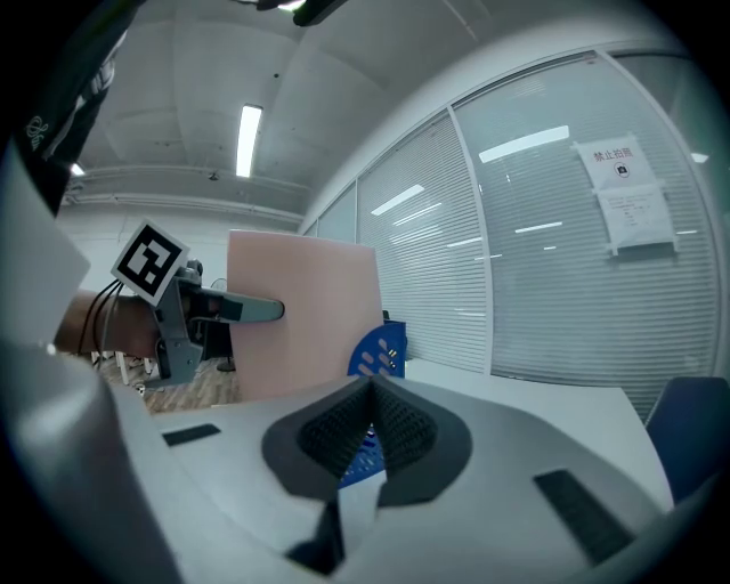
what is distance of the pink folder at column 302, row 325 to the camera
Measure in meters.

Measured from the camera, the pink folder at column 302, row 325 is 0.218 meters away.

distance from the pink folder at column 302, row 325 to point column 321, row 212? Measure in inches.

The actual distance between the pink folder at column 302, row 325 and point column 321, row 212 is close to 99.1 inches.

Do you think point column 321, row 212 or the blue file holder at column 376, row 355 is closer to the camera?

Of point column 321, row 212 and the blue file holder at column 376, row 355, the lower depth value goes to the blue file holder at column 376, row 355.

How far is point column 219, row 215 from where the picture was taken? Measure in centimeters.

The estimated depth of point column 219, row 215 from the camera is 267.1 centimeters.

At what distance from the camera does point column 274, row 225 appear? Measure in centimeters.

From where the picture was taken, point column 274, row 225 is about 325.0 centimeters away.

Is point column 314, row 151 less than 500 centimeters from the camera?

Yep.

